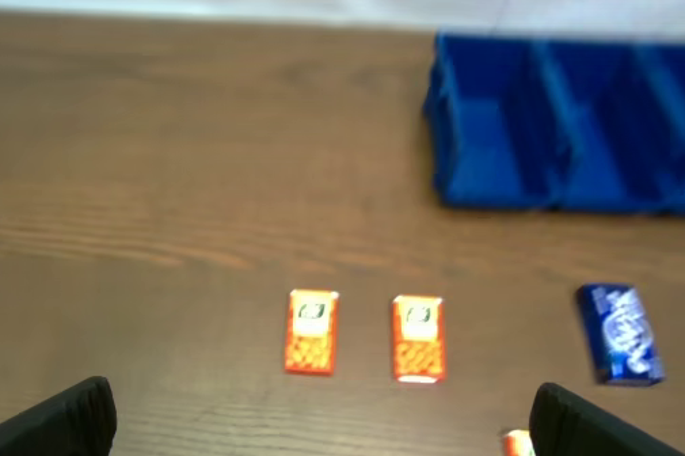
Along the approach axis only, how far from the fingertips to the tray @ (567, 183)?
297 mm
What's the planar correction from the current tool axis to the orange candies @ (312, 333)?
14 mm left and 137 mm down
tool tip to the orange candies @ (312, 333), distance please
244 mm
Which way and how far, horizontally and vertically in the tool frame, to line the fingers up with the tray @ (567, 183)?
196 mm right and 45 mm down
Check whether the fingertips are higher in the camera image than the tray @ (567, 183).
no
